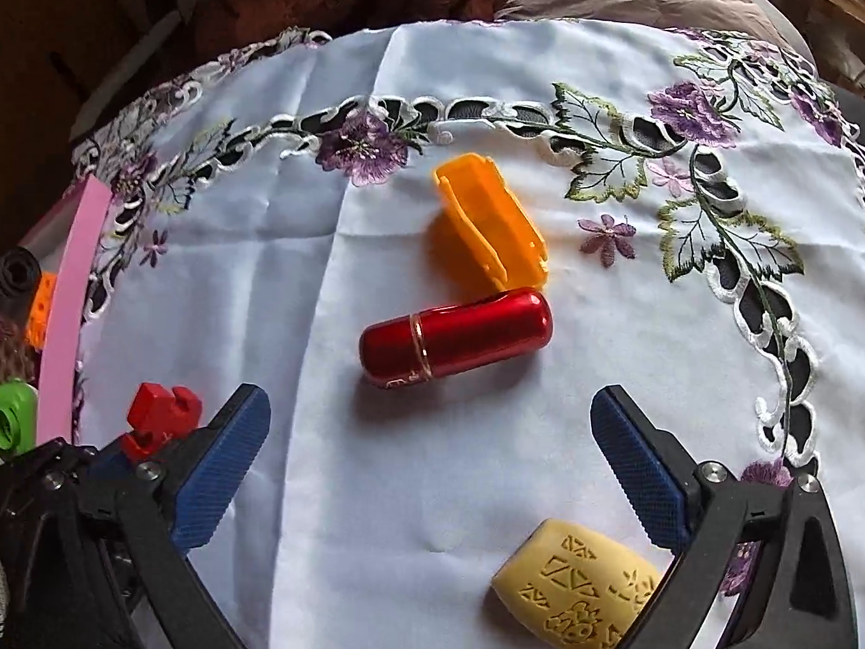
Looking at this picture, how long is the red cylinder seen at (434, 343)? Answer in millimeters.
71

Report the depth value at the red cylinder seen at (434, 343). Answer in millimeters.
135

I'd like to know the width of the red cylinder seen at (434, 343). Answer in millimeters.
24

